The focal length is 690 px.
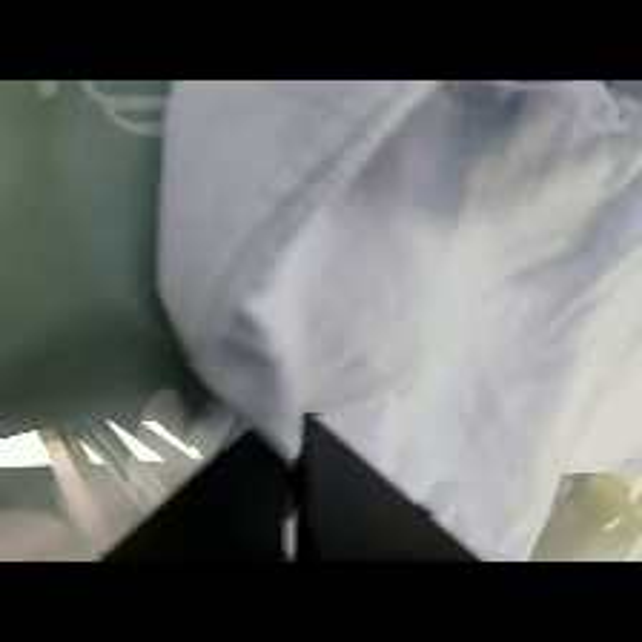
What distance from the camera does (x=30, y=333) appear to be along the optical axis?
134mm

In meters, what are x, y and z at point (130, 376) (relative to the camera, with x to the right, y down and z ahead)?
(-0.037, 0.010, 0.153)

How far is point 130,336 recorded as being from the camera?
0.15 meters

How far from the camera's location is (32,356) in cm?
13.6

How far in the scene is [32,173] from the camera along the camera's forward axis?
0.395 ft

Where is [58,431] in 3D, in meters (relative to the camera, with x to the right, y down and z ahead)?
(-0.051, 0.021, 0.148)

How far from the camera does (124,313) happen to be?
146 millimetres

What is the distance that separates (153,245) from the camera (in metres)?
0.14

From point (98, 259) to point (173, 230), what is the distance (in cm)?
1.7

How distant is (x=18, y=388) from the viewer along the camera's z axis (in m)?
0.14

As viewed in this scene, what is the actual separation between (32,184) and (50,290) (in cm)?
2.1

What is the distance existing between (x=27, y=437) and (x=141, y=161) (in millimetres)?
62

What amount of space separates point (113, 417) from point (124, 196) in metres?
0.05

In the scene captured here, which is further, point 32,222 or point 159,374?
point 159,374

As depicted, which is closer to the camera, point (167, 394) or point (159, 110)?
point (159, 110)

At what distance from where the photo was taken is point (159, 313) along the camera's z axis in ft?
0.49

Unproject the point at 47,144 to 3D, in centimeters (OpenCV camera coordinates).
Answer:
(-4.4, -3.3, 12.0)

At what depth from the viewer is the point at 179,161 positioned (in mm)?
137
